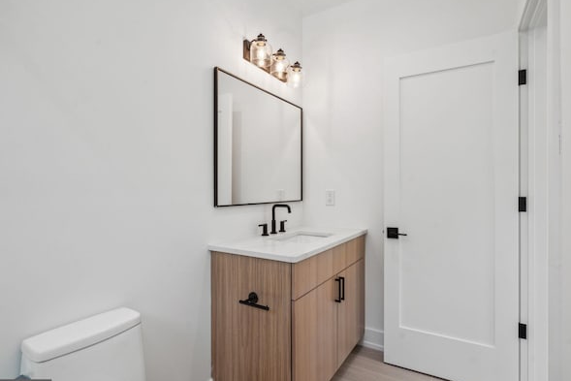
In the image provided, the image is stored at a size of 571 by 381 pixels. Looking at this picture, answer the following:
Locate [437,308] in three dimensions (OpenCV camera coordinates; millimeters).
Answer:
(1010, 785, 1978)

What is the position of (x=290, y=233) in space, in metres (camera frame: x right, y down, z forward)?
(0.04, 0.32, 2.26)

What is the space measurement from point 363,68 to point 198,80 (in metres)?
1.35

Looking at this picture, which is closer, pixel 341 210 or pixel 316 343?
pixel 316 343

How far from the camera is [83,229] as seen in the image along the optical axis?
1184mm

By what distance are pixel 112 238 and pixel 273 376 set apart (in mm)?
983

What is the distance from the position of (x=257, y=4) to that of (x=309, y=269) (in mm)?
1797

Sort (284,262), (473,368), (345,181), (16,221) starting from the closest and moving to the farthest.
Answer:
(16,221)
(284,262)
(473,368)
(345,181)

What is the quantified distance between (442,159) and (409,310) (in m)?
1.05

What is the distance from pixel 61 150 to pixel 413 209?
6.39ft

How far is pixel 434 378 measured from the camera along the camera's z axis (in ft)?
6.34

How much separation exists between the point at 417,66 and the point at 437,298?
156cm

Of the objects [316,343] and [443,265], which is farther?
[443,265]

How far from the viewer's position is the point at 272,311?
4.86 feet

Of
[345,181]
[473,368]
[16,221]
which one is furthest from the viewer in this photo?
[345,181]

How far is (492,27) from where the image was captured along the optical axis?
1.94 m

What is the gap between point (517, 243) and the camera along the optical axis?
5.78 ft

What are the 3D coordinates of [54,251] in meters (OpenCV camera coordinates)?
(-0.82, 0.22, 1.11)

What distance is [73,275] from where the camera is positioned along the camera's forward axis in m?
1.15

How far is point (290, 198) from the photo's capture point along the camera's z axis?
2.42 m

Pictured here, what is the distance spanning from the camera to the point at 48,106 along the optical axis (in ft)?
3.60

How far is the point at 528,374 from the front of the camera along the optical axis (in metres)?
1.73

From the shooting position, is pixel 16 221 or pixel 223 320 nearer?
pixel 16 221
